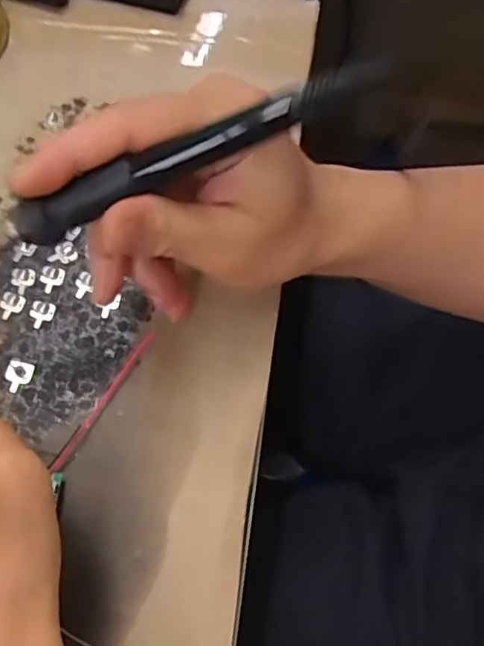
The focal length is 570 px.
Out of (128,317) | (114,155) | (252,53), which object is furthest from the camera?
(252,53)

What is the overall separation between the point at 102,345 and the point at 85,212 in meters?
0.089

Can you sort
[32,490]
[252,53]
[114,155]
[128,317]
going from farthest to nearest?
[252,53], [128,317], [114,155], [32,490]

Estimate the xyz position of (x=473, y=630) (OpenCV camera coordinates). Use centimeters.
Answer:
(13.8, 18.4, 32.1)

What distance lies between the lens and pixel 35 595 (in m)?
0.170

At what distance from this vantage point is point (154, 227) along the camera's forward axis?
0.729ft

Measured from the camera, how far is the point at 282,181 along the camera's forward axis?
24.3cm

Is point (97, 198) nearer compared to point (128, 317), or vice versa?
point (97, 198)

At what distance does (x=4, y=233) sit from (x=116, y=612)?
0.567 ft

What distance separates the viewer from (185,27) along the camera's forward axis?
40.7 cm

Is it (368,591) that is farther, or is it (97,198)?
(368,591)

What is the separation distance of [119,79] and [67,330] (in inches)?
6.83

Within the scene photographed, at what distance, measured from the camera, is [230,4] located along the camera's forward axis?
406 mm

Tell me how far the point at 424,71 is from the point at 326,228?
1.029 meters

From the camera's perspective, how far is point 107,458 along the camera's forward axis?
0.883ft

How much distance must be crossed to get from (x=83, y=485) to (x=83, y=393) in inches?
1.93

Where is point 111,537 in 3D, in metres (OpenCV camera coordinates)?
(-0.062, 0.103, 0.252)

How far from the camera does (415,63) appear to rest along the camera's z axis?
1.169 m

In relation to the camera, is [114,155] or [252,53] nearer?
[114,155]

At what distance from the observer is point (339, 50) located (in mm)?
563

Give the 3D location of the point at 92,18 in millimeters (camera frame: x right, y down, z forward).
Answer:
(-98, -186, 404)

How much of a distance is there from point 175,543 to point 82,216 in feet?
0.491

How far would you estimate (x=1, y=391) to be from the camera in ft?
0.928
